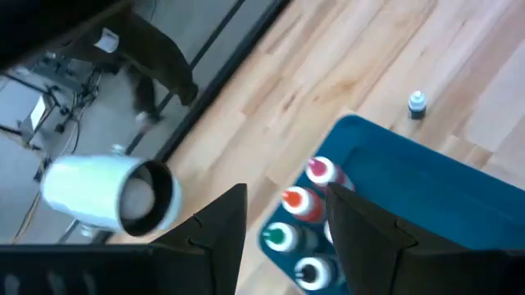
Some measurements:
The blue tray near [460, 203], left or right of the fingertips, and how much, in cm?
Right: 19.7 centimetres.
